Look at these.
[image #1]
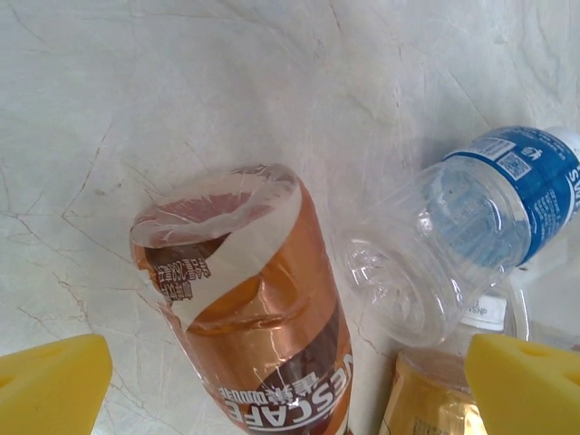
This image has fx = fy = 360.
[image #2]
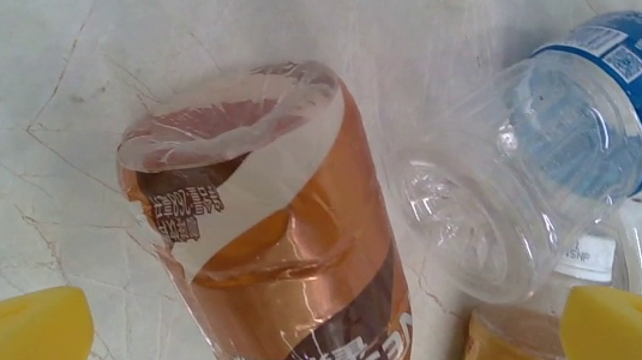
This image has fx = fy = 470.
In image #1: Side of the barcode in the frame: right.
